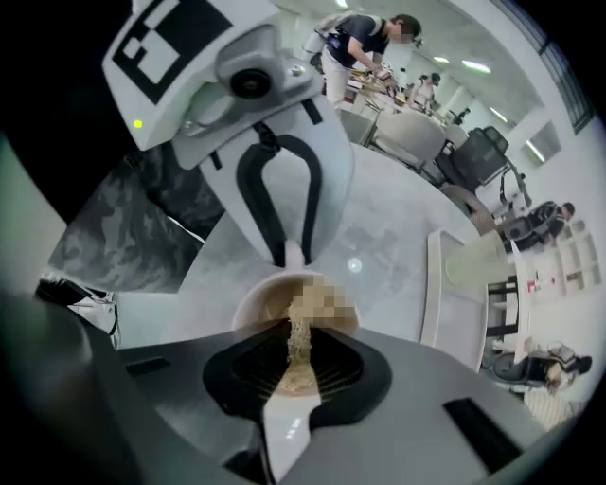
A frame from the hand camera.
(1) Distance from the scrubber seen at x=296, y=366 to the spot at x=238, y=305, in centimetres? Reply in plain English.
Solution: ~10.5 cm
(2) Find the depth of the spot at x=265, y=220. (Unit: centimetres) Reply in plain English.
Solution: Roughly 10.1 cm.
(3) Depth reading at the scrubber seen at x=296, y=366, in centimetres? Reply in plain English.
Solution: 9.4 cm, roughly.
